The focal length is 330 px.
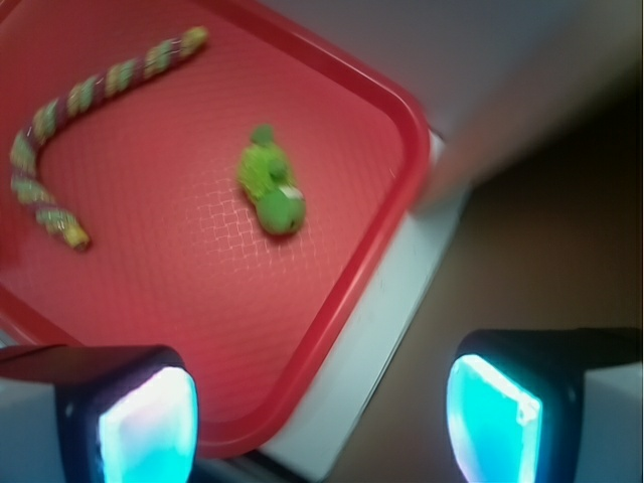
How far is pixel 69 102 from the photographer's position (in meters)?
0.25

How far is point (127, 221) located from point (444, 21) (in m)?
0.28

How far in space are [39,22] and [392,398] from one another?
44.5cm

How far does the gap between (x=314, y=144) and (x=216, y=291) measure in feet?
0.49

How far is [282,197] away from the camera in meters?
0.24

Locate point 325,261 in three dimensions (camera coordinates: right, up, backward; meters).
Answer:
(0.016, -0.012, -0.274)

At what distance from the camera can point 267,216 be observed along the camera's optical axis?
0.791 feet

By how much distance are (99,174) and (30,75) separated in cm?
11.9

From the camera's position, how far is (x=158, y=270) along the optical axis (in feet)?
0.84

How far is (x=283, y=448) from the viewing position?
0.25 meters

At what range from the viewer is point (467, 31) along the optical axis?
0.22m

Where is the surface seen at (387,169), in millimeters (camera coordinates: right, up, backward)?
(72, 68, -292)

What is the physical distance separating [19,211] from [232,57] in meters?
0.22

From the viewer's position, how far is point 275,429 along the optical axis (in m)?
0.24

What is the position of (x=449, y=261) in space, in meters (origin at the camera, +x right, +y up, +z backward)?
(0.117, -0.012, -0.269)

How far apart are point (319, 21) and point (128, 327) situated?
29.6 centimetres

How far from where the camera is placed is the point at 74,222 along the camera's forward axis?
0.24 m

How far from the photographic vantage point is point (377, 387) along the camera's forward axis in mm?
262
